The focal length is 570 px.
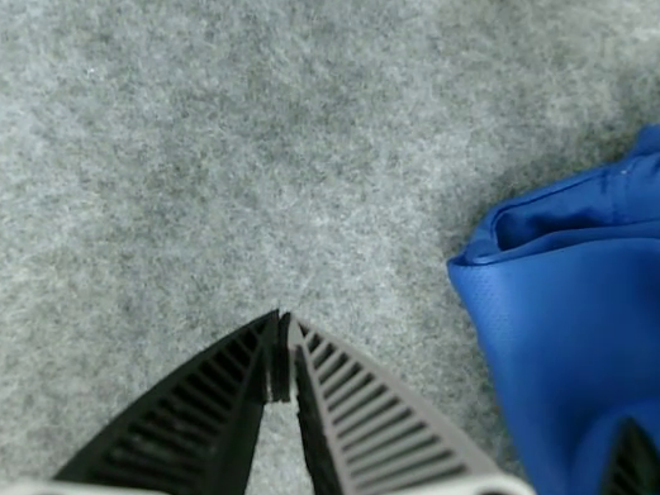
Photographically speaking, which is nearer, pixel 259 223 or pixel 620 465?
pixel 620 465

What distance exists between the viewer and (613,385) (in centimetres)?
16.0

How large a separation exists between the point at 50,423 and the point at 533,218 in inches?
6.15

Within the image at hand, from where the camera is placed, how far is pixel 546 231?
0.174 meters

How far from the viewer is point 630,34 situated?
192 millimetres

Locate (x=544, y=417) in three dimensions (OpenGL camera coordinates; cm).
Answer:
(5.9, -4.7, -16.0)

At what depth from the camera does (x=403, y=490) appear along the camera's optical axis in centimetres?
7.9

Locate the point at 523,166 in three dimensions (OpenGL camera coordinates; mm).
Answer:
(62, 26, -187)

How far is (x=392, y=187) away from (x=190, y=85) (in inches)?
2.73

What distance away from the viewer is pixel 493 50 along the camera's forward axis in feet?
0.609

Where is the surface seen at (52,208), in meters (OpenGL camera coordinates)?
(-0.082, 0.012, -0.166)

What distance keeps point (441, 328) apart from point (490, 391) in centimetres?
2.6

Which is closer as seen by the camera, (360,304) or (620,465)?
(620,465)

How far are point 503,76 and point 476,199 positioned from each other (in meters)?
0.040

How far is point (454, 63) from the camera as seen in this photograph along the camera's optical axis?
18.4 centimetres

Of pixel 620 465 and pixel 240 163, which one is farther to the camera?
pixel 240 163

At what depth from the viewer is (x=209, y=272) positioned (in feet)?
0.568

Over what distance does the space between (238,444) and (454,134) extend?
0.123 metres

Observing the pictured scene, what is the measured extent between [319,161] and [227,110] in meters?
0.032

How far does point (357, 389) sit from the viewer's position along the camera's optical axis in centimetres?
10.1

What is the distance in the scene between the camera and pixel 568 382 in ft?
0.527
